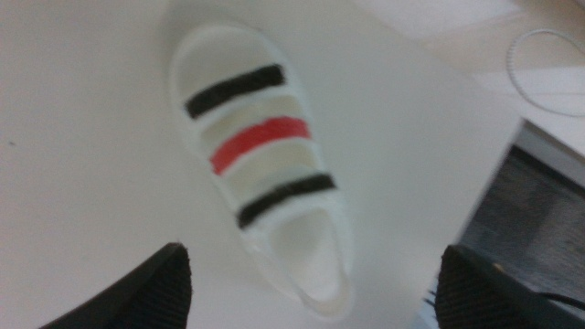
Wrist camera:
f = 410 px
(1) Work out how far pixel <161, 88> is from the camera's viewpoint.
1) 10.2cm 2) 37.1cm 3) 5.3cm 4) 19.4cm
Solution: 4
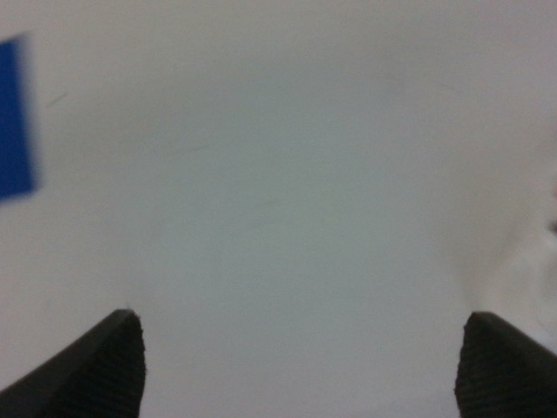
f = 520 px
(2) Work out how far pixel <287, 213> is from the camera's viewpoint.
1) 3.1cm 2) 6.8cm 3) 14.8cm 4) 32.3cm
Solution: 4
